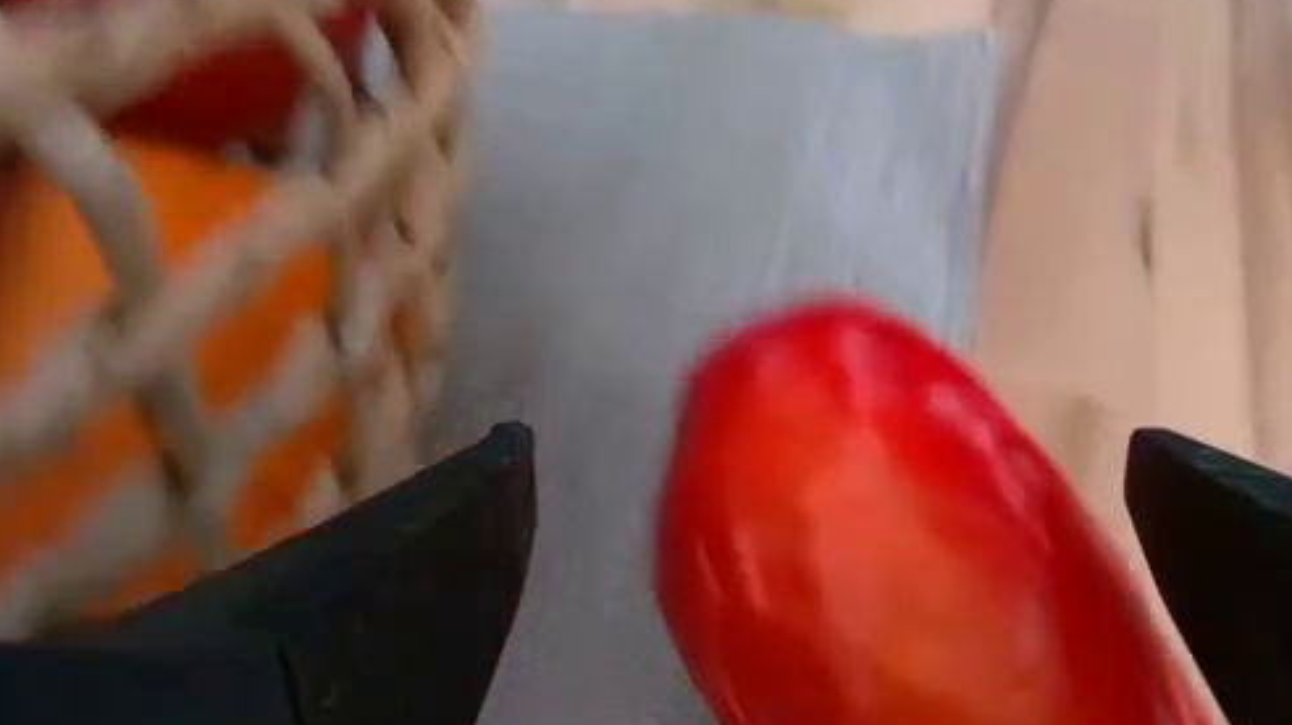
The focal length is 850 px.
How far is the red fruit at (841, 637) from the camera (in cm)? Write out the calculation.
Physical size: about 5.5 cm
Endpoints: (712, 713), (1076, 499)
Apparent size = sqrt((1076 - 712)^2 + (713 - 499)^2) = 422 px
Distance from the camera = focal length * physical size / apparent size = 850 * 5.5 / 422 = 11.1 cm
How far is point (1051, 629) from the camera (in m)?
0.099
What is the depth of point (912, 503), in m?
0.104
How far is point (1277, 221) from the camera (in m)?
0.214
